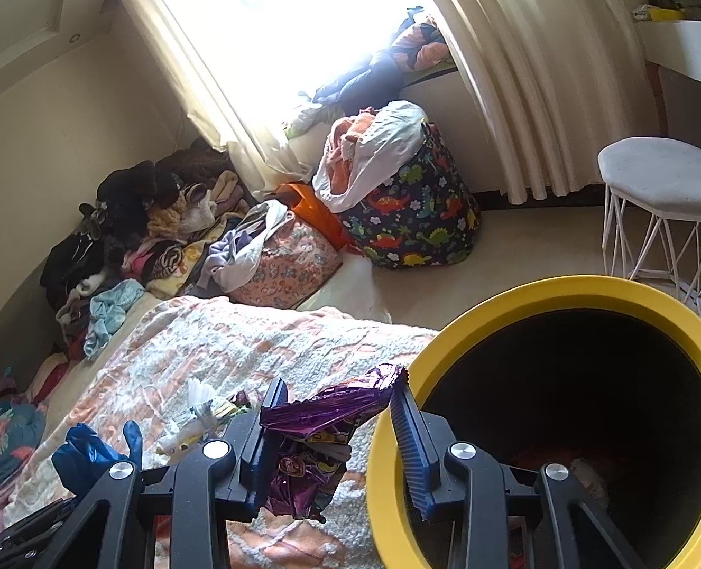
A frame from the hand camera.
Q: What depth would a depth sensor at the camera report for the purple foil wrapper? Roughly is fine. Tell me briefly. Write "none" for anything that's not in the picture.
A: Depth: 4 inches.
